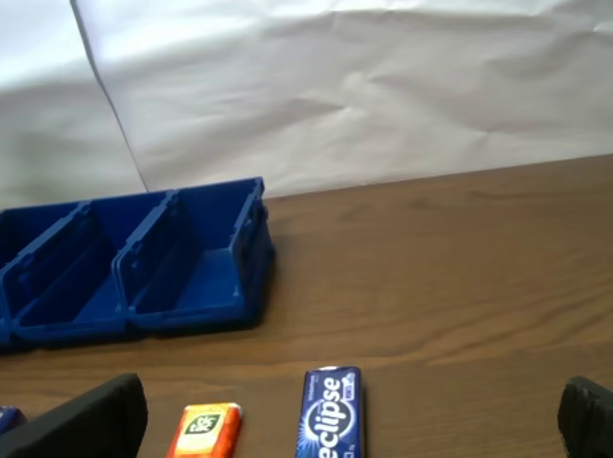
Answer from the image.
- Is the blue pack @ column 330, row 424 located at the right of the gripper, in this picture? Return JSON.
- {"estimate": false}
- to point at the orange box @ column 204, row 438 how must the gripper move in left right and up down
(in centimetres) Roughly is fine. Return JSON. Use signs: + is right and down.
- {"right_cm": -10, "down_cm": 17}
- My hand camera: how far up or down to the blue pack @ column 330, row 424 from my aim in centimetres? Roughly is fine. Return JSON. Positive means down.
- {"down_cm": 15}
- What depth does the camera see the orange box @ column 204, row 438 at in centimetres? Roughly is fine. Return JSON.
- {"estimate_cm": 27}
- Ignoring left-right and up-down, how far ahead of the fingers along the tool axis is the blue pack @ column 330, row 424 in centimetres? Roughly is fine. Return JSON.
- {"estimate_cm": 11}
